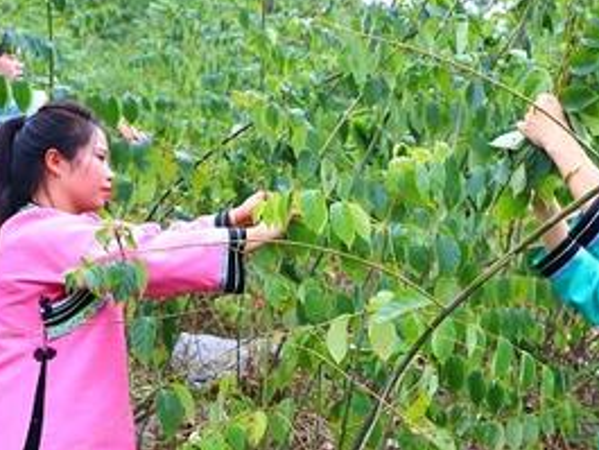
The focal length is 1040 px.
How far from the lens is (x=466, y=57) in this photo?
2.15 metres

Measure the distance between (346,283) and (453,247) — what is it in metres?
0.49

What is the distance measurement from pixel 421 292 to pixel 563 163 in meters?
0.34

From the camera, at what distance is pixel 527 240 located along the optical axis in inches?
59.7

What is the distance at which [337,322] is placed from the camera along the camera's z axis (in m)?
1.64

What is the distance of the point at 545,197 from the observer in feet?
6.30

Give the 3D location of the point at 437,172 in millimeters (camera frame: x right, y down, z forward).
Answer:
(244, -93, 1837)

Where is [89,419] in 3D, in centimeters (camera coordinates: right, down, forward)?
(-48, 45, 244)

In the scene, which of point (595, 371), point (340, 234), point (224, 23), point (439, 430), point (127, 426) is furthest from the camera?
point (224, 23)

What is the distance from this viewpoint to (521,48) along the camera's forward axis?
7.60 ft

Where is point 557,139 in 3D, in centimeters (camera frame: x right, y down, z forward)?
(46, -16, 183)

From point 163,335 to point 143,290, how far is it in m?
0.37

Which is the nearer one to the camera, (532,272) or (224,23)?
(532,272)

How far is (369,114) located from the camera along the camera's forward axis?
225 cm

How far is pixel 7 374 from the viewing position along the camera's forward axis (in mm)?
2463

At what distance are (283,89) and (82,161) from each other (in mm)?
541

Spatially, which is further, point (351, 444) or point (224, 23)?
point (224, 23)

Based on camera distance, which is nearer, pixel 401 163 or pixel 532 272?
pixel 401 163

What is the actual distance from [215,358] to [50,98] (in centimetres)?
113

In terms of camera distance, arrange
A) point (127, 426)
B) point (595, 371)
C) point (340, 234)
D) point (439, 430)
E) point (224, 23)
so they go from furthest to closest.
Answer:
point (224, 23), point (595, 371), point (127, 426), point (439, 430), point (340, 234)

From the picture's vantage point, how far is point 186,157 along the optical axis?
8.23ft

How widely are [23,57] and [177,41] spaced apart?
7.83ft

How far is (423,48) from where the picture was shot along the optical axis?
2.02 m
